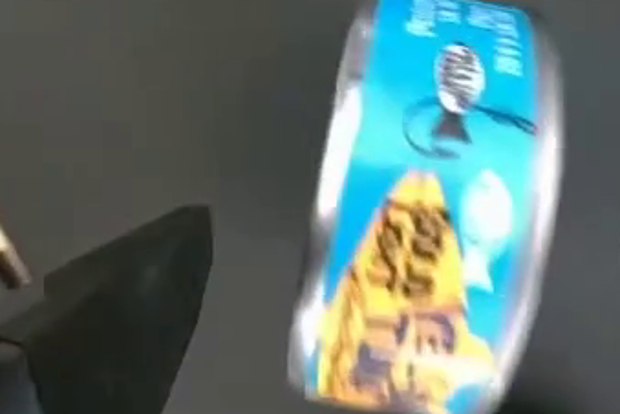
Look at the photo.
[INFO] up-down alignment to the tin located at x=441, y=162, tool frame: 0.021 m up
